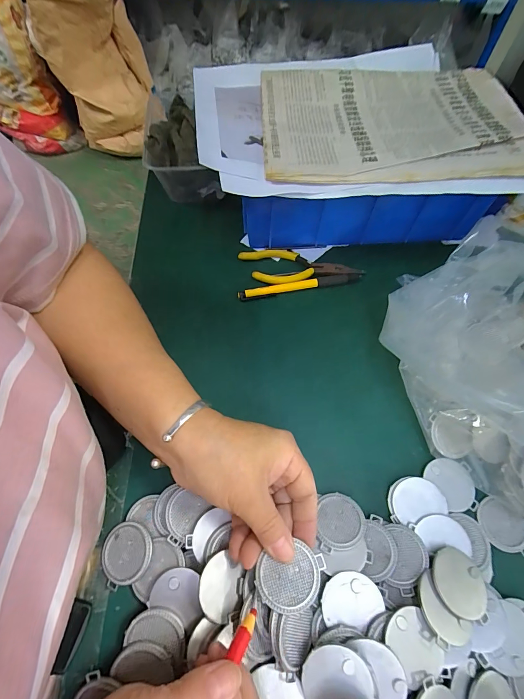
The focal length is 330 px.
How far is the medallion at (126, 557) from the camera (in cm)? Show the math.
Opposite edges: (125, 521), (125, 586)
True span across the view ≈ 4.8 cm
Span in the image = 586 - 521 = 65 px
Distance = focal length · true span / span in the image = 330 · 4.8 / 65 = 24.4 cm
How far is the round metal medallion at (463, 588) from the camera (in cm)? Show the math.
Opposite edges: (444, 547), (476, 621)
True span across the view ≈ 5.6 cm
Span in the image = √((476 - 444)² + (621 - 547)²) = 81 px
Distance = focal length · true span / span in the image = 330 · 5.6 / 81 = 22.8 cm
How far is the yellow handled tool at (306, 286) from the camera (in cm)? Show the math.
Opposite edges: (237, 296), (360, 276)
True span across the view ≈ 13.9 cm
Span in the image = √((360 - 237)² + (296 - 276)²) = 125 px
Distance = focal length · true span / span in the image = 330 · 13.9 / 125 = 36.7 cm
